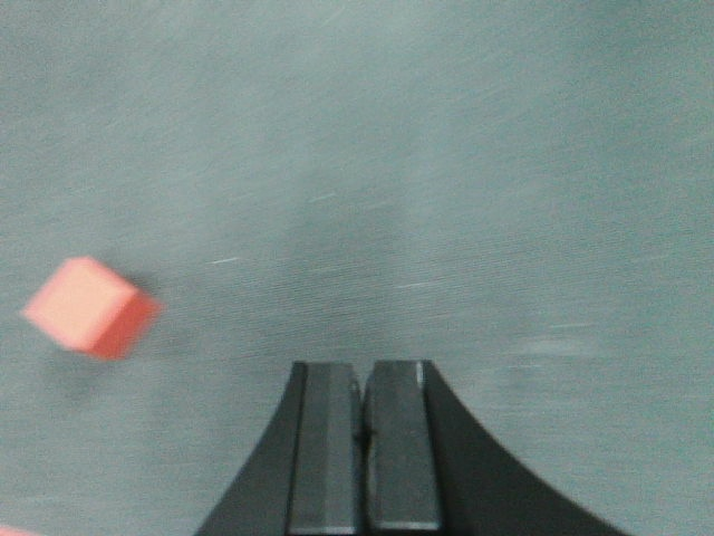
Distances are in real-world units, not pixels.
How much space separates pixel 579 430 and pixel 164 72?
313mm

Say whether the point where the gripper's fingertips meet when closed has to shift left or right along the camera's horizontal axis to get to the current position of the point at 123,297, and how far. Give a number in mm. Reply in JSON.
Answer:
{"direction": "left", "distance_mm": 112}

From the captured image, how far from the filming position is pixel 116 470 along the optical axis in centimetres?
26.4

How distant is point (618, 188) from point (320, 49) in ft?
0.641

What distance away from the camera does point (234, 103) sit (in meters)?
0.340

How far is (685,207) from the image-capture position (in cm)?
29.5

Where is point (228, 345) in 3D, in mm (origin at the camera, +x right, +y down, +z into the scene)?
(-66, 49, 283)

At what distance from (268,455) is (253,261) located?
222 mm

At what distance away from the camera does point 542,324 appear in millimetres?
276

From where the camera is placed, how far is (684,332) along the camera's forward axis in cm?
27.0

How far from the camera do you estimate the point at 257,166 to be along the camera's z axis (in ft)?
1.056

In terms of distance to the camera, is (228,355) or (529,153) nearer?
(228,355)

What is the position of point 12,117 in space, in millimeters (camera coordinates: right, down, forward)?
(-215, -82, 347)

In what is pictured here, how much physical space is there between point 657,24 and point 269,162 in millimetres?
250

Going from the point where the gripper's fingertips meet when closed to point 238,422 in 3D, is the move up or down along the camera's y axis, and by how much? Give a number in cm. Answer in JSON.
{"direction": "down", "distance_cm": 5.4}

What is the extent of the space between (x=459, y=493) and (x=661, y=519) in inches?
8.81

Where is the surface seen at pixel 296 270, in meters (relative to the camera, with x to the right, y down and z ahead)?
(-0.033, 0.012, 0.296)

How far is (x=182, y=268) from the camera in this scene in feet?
0.985

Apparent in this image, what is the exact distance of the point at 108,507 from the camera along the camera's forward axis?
258 millimetres

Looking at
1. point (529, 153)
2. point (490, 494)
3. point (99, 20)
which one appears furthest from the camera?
point (99, 20)

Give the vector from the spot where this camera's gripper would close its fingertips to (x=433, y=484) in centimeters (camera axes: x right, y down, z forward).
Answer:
(1.1, 0.5, -3.8)

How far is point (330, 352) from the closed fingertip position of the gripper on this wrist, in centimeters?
16.0

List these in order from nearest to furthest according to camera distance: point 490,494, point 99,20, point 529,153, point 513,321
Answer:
point 490,494, point 513,321, point 529,153, point 99,20

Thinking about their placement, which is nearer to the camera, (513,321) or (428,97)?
(513,321)

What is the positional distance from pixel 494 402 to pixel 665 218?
0.135 metres

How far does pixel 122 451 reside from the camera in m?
0.267

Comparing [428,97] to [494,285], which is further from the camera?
[428,97]
